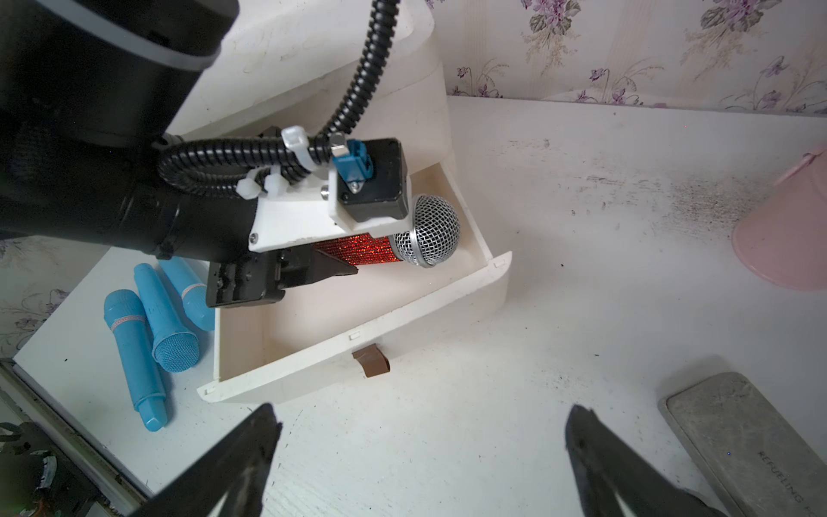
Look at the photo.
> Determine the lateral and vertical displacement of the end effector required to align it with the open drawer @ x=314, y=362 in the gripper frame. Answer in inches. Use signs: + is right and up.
(-3.3, -3.3)
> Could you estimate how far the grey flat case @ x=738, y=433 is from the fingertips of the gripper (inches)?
12.2
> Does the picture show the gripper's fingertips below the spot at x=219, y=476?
no
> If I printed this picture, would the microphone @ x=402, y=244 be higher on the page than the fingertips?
yes
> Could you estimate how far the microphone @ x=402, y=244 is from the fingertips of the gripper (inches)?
6.6
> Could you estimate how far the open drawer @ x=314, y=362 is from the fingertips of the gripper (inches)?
6.3
